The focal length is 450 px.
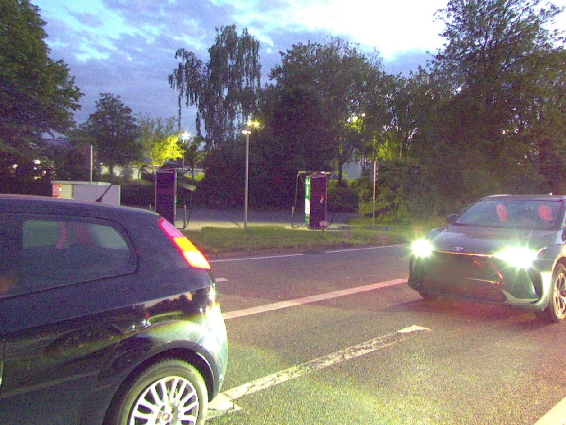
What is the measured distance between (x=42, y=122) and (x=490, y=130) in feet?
97.9

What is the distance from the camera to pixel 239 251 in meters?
11.4

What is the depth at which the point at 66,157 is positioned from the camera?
3479 centimetres

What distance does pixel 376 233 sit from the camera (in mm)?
17771

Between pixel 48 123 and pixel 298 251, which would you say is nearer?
pixel 298 251

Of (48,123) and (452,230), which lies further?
(48,123)

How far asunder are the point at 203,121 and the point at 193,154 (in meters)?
22.0

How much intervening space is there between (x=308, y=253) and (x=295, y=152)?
2739 centimetres

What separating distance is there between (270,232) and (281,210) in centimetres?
1904

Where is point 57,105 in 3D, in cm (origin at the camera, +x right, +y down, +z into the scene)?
(-1153, -522, 2203)

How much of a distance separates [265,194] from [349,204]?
885cm

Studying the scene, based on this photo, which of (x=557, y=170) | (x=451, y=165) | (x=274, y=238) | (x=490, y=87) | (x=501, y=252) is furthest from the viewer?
(x=557, y=170)

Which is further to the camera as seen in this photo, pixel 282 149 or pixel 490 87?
pixel 282 149

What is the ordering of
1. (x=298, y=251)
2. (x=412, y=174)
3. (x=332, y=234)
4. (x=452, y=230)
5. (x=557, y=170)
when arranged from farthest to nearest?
(x=557, y=170) > (x=412, y=174) > (x=332, y=234) > (x=298, y=251) > (x=452, y=230)

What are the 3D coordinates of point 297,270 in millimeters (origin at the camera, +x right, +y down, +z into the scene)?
(293, 1151, 9249)

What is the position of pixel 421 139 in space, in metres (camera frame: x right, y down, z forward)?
(16.47, -8.40, 54.40)

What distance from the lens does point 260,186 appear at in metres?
35.2

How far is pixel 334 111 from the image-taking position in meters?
38.8

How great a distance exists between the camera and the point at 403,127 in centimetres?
5430

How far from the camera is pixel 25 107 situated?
751 inches

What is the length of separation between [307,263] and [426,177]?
18583mm

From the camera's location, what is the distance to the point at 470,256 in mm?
5846

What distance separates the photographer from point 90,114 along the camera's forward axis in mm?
44986
